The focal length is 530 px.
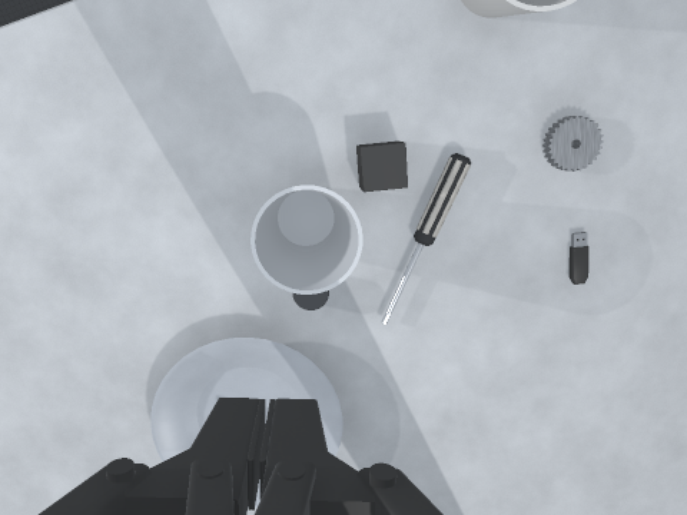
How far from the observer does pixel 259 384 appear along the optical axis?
1.597 feet

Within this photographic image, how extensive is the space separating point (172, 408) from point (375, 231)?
0.806 ft

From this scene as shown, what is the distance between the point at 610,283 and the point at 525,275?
0.077 metres

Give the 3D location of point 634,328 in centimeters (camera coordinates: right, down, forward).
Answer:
(26.6, 6.5, 50.5)

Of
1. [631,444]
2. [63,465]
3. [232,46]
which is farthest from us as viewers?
[631,444]

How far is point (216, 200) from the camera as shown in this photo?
445 millimetres

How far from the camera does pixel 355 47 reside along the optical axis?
424 millimetres

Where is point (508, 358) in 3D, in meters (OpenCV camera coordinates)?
(0.153, 0.094, 0.503)

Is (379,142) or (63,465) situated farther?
(63,465)

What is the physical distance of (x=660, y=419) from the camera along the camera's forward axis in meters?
0.531

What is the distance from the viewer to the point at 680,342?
1.679 ft

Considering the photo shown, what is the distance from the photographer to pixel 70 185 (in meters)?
0.432

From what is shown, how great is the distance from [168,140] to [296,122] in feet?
0.355

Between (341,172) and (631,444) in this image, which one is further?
(631,444)

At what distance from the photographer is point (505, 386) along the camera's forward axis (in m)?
0.510

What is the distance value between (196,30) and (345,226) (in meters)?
0.195

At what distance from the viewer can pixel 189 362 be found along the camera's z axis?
1.505ft
